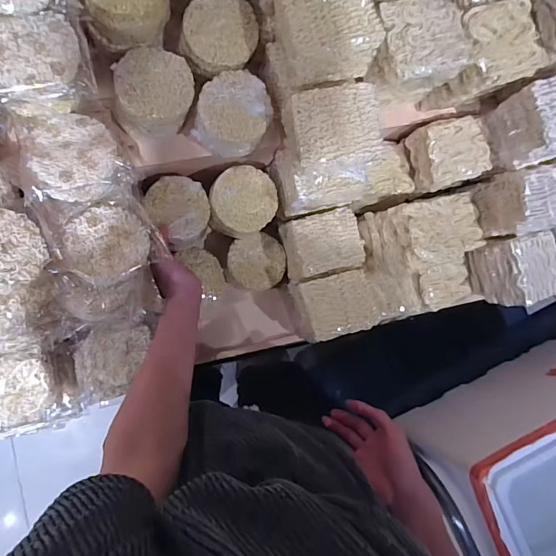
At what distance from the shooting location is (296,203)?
0.688 metres

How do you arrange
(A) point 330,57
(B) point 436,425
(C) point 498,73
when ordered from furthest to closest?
(B) point 436,425, (C) point 498,73, (A) point 330,57

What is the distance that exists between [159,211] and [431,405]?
71.8 centimetres

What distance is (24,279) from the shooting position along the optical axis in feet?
1.674

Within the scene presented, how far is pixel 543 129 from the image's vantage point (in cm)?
67.3

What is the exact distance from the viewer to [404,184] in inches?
31.32

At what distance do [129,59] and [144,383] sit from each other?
46.1 cm

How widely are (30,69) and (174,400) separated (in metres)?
0.447

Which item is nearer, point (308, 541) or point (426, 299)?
point (308, 541)

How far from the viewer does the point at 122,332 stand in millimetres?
696

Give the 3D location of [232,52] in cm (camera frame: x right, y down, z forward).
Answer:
(-7.1, -34.3, 63.1)

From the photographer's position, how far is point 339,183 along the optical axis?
0.689 metres

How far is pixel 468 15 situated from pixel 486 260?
44.4cm

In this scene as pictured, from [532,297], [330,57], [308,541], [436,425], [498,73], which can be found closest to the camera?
[308,541]

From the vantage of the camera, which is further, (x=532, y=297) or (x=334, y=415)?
(x=532, y=297)

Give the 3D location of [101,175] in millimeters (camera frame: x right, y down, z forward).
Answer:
(-238, -139, 547)

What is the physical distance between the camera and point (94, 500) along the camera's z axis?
344 mm

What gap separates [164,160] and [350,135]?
306mm

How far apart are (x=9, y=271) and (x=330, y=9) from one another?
1.768 feet

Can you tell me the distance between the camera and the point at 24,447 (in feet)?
4.494

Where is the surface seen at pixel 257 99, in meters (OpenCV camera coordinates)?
(-0.033, -0.272, 0.637)

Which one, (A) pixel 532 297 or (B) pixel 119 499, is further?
(A) pixel 532 297

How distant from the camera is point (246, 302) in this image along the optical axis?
88.6cm
